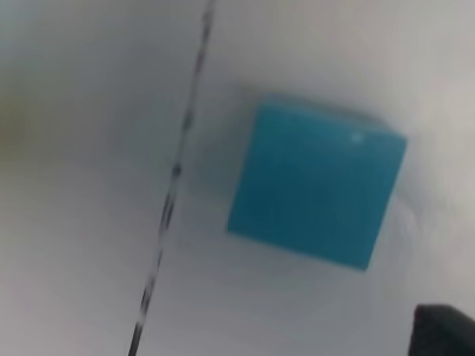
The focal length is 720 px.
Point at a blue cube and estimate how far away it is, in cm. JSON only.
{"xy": [320, 173], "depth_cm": 19.6}
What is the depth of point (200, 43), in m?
0.243
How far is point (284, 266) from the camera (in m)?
0.253
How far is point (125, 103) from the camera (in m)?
0.253
